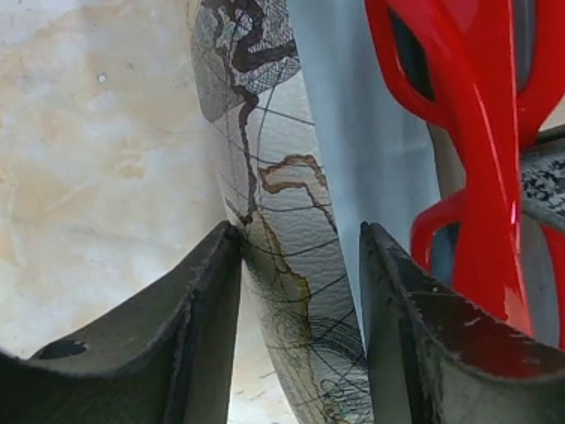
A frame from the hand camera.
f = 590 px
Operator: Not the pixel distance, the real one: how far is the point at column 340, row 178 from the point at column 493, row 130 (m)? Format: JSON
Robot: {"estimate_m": 0.09}
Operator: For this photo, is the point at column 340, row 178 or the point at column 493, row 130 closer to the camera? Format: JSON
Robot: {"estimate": "point at column 493, row 130"}
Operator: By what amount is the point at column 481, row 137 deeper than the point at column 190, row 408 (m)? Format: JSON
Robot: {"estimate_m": 0.03}
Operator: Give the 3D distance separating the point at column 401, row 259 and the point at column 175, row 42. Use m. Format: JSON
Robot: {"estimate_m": 0.10}
